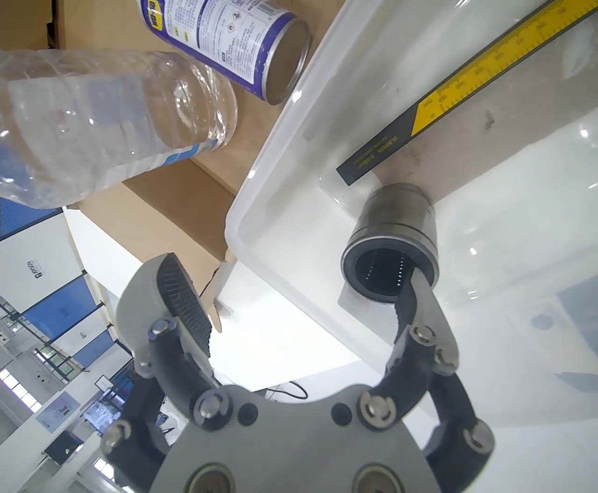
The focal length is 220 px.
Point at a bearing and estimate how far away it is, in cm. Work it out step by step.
Location: (390, 234)
Edges: (345, 247), (436, 240)
Apparent size = sqrt((436 - 345)^2 + (247 - 240)^2) = 91 px
True size ≈ 4.8 cm
Depth = focal length * true size / apparent size = 220 * 4.8 / 91 = 11.6 cm
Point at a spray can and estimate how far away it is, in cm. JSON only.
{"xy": [223, 42], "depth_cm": 10.8}
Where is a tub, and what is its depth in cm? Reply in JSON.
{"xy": [281, 141], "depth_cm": 7.8}
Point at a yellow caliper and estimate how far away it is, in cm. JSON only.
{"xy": [466, 89], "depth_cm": 10.9}
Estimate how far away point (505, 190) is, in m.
0.13
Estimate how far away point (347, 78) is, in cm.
13.2
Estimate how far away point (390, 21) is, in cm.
10.9
